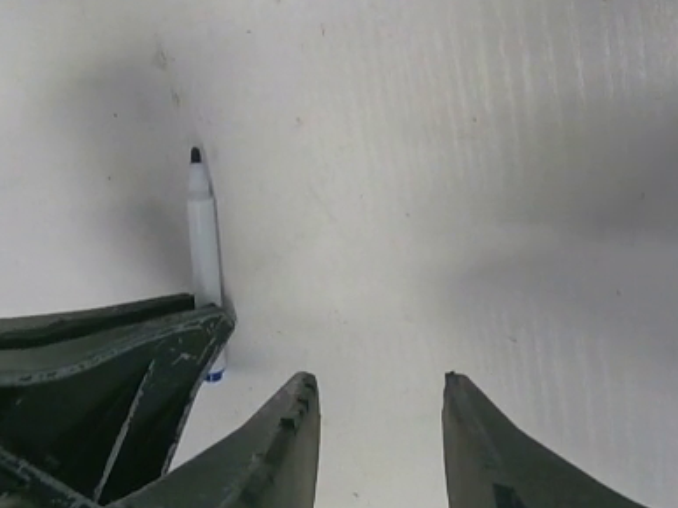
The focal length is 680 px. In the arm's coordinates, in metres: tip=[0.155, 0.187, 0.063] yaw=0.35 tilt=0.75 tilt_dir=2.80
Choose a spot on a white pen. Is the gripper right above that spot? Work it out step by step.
White pen: pixel (200, 190)
Where the gripper would land: (489, 311)
Offset right in the picture ≈ -0.111 m
Offset up in the picture ≈ 0.017 m
Picture right, in the arm's axes = (cos(yaw), sin(yaw)) = (cos(0.35), sin(0.35)) = (0.939, 0.343)
Picture up, in the arm's axes = (-sin(yaw), cos(yaw)) = (-0.343, 0.939)
Move = offset right × picture right + offset up × picture up = -0.111 × (0.939, 0.343) + 0.017 × (-0.343, 0.939) = (-0.110, -0.022) m
Target = tip + move = (0.155, 0.187) + (-0.110, -0.022) = (0.045, 0.165) m
Length of the move = √((-0.110)² + (-0.022)²) = 0.112 m
Lined up (within 0.02 m)? 0.112 ≥ 0.02, so no
